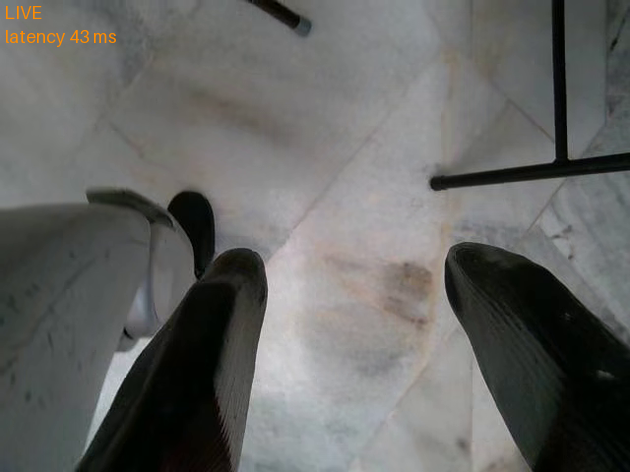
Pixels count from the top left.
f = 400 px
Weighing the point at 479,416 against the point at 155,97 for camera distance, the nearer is the point at 155,97.
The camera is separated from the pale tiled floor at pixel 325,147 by 62.6 cm.
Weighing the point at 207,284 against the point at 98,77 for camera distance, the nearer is the point at 207,284.
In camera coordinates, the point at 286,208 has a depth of 62.3 cm.
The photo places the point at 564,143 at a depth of 51.0 cm.
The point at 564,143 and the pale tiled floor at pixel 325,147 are 32.9 cm apart.
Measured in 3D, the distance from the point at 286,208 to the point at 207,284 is 54.9 cm.
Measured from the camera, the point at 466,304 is 9.0 cm away.
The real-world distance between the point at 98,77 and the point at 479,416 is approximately 82.2 cm.
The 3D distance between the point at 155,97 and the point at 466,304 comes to 60.3 cm.
